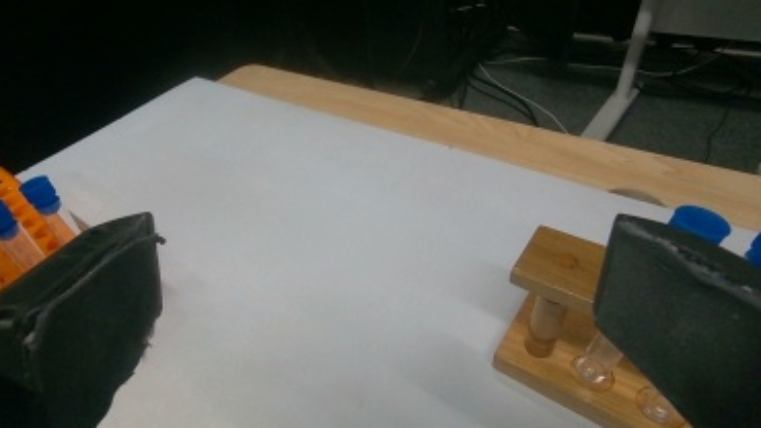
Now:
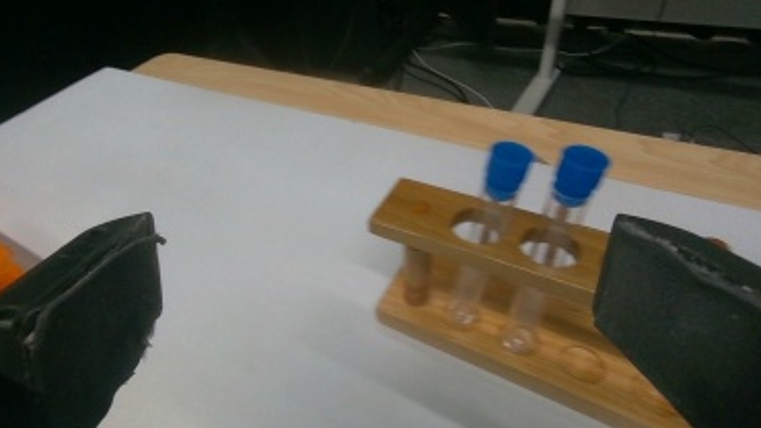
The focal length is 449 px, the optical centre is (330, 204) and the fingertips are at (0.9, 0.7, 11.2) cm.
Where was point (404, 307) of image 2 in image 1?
[526, 357]
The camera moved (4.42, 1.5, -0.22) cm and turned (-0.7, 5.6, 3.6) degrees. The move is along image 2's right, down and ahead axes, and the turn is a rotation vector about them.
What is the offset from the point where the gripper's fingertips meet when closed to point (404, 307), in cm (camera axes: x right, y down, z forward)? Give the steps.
Match in image 1: (526, 357)
Lens distortion: small
Without the rotation = (526, 357) rotated by (0.7, -5.6, -3.6) degrees = (484, 335)
Shift in x = 484 - 404 = 80 px
Pixels from centre = 484 - 330 = 154 px
Depth = (focal length * move right - pixels from centre * move ahead) / shift = (449 * 4.42 - 154 * (-0.22)) / 80 = (1984.58 - (-33.88)) / 80 = 2018.46 / 80 = 25.2 cm
Right of the camera = (x - centre x) * depth / focal length = (404 - 330) * 25.2 / 449 = 4.2 cm
Down from the camera = (y - centre y) * depth / focal length = (307 - 204) * 25.2 / 449 = 5.8 cm
From the fingertips = (right, down, depth) - fingertips = (4.2, 5.8, 25.2) - (0.9, 0.7, 11.2) = (3.3, 5.1, 14.0) cm
Between the fingers? no
